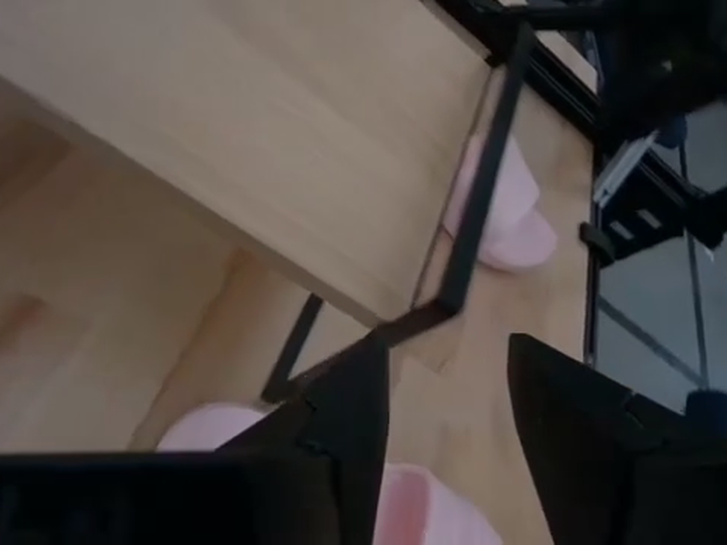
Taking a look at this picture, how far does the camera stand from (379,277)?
19.2 cm

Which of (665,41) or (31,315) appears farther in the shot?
(665,41)

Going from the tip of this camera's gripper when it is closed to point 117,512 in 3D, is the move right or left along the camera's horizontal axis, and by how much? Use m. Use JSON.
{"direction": "left", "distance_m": 0.038}

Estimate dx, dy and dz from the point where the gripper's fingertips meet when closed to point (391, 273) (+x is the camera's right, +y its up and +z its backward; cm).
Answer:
(-0.8, 2.0, -8.9)

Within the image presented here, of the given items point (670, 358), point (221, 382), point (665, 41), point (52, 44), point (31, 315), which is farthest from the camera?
point (670, 358)

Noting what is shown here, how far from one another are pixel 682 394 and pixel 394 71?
2.409 metres

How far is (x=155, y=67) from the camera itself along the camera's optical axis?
178mm

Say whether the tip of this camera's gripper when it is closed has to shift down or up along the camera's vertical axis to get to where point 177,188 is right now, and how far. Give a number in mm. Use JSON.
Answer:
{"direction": "up", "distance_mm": 47}

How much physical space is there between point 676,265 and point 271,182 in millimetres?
2947

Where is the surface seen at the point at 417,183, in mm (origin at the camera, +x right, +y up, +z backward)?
(25, 41, -225)

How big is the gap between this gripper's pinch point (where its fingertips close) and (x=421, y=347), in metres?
0.278

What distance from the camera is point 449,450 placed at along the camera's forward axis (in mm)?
361

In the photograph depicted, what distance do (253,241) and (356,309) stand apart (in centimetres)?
4.5

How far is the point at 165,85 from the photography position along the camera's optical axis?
17.7 centimetres

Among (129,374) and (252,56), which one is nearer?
(252,56)

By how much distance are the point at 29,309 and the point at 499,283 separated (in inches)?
13.97

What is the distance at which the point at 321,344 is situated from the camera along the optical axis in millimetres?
339

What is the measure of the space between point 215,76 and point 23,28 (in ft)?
0.188

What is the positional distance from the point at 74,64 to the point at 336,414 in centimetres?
15.4

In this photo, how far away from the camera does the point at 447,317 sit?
0.538 feet

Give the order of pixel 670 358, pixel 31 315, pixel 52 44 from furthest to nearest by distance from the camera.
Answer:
1. pixel 670 358
2. pixel 31 315
3. pixel 52 44

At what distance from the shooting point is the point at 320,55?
0.223 meters

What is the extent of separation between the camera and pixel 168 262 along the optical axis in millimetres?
307

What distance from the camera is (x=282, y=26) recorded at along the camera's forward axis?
0.218m

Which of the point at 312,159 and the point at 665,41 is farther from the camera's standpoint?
the point at 665,41

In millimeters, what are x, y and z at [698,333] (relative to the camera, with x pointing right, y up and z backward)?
(1736, -318, -2383)

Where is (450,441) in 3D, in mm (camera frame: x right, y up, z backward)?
(66, -128, -364)
